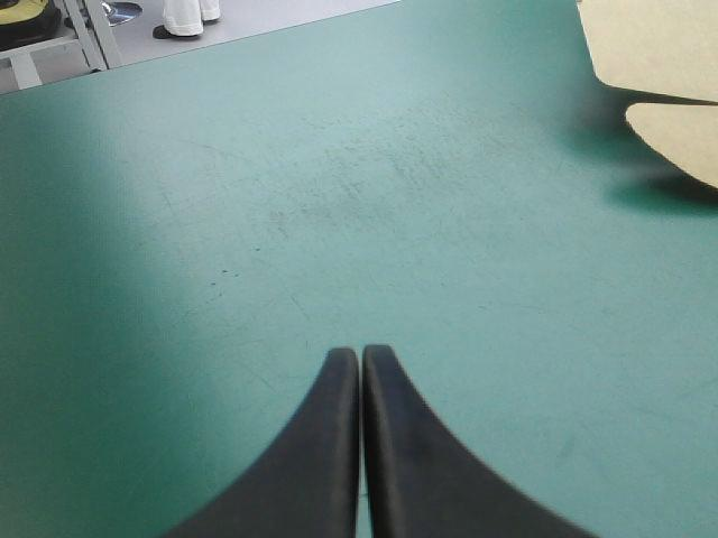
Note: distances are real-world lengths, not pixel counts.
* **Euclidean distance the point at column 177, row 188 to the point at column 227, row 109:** 13.9 centimeters.
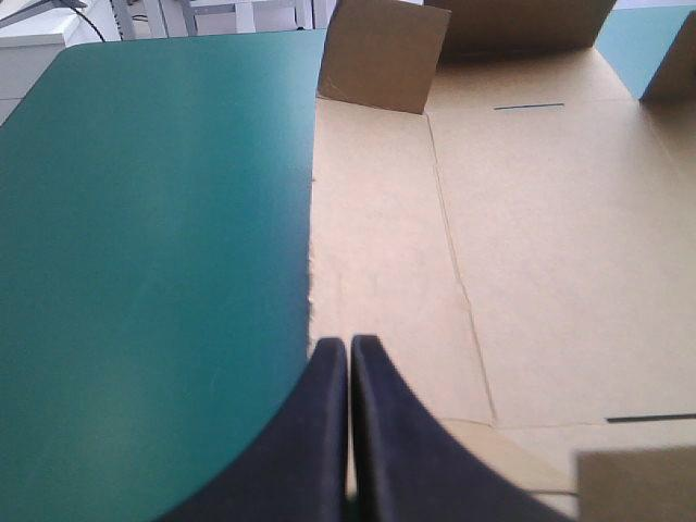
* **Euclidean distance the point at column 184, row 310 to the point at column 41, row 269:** 12.0 centimeters.
